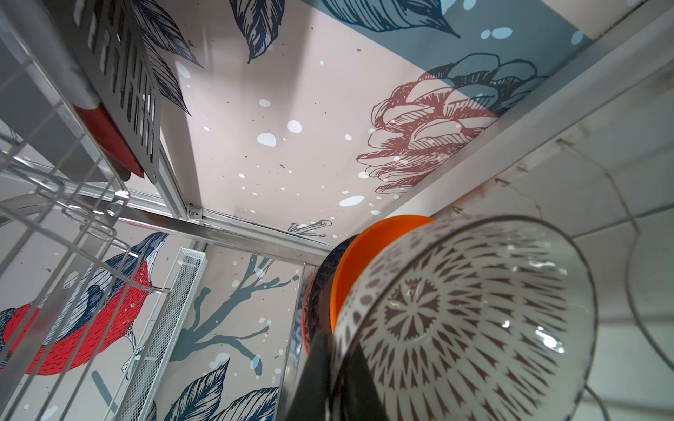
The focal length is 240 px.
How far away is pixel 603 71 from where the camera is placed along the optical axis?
0.174m

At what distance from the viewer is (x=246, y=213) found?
628mm

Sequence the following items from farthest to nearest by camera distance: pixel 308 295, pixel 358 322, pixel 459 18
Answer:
pixel 459 18
pixel 308 295
pixel 358 322

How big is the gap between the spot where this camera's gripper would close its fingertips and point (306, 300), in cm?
8.7

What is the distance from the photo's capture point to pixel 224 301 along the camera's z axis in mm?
605

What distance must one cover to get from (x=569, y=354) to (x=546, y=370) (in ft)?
0.040

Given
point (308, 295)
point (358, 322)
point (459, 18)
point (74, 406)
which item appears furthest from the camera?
point (74, 406)

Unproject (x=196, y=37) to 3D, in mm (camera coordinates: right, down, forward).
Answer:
(-161, -183, 271)

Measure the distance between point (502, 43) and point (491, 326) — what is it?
0.238 m

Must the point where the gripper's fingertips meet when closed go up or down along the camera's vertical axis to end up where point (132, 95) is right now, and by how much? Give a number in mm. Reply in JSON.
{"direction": "up", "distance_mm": 138}

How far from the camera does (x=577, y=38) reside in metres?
0.205

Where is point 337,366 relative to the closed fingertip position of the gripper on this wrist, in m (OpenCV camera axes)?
(0.001, -0.006, -0.024)

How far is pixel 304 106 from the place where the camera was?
1.063 feet

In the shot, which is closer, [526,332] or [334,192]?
[526,332]

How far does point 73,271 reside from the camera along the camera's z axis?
181 mm

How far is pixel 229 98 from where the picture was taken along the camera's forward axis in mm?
333

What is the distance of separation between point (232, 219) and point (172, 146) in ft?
0.833

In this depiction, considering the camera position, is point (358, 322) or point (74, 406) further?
point (74, 406)

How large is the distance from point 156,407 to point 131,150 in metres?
0.569

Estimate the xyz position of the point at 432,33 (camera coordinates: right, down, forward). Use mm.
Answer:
(94, -158, 229)

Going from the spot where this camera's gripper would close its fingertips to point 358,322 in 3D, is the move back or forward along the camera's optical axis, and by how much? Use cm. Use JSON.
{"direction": "back", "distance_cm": 2.6}

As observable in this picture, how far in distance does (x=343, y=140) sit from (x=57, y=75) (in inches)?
11.31

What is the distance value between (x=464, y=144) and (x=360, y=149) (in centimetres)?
14.6

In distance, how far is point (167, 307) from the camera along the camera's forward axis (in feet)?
1.724

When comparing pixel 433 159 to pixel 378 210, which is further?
pixel 378 210

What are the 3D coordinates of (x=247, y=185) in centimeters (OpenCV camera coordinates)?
(-19.2, -4.5, 51.4)

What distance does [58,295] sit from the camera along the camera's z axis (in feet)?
0.567
